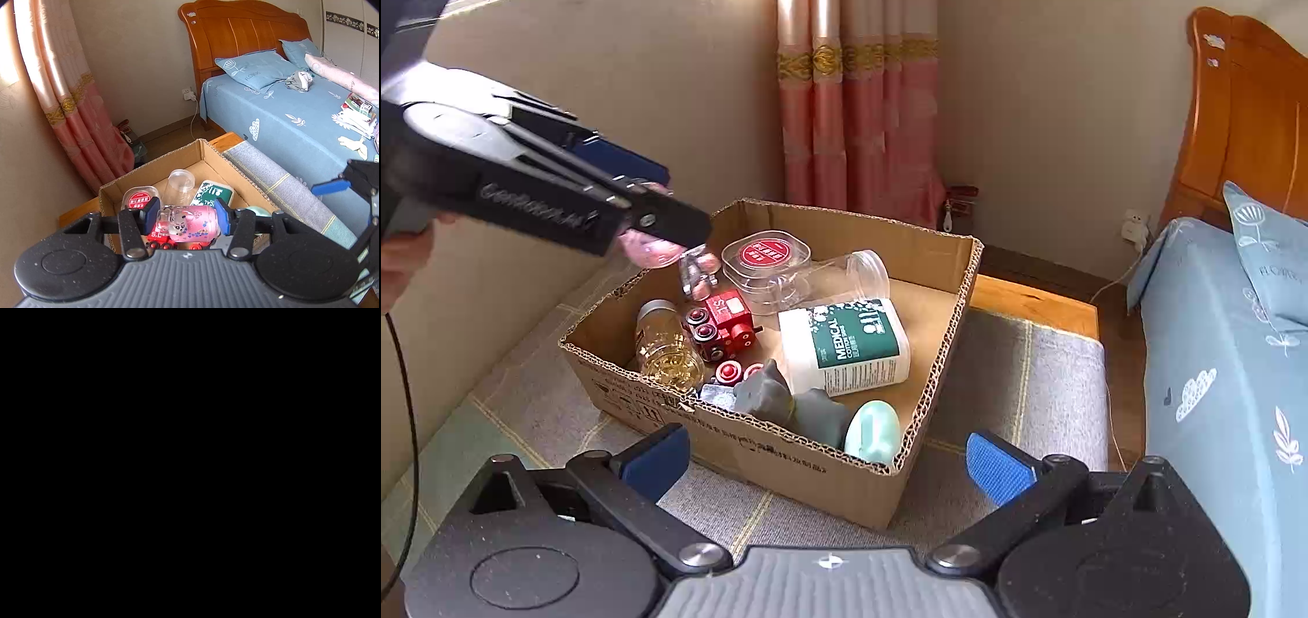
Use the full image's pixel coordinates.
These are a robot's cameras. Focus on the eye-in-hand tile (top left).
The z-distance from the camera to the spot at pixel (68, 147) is 20.8 inches.
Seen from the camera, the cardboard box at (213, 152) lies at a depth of 14.4 inches.
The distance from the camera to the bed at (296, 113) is 29.0 inches.
